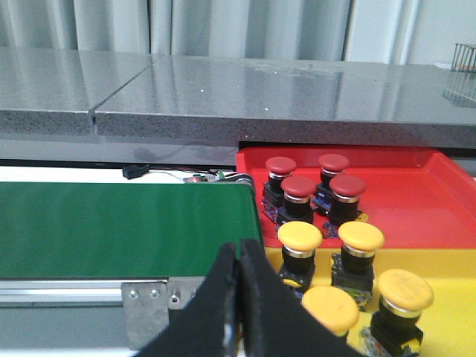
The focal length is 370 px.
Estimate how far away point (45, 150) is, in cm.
58.7
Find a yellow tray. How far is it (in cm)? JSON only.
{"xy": [447, 323], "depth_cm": 33.1}
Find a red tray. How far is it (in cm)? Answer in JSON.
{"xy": [419, 197], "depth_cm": 52.5}
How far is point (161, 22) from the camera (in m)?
1.08
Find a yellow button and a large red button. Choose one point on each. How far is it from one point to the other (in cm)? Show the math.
Yellow button: at (300, 236), depth ≈ 31.4 cm
Large red button: at (346, 185), depth ≈ 39.5 cm
Gap in the image plane ≈ 7.5 cm
Depth gap = 39.5 - 31.4 = 8.1 cm
Total distance = √(gap in the image plane² + depth gap²) = √(7.5² + 8.1²) = 11.0 cm
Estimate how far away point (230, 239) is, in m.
0.32
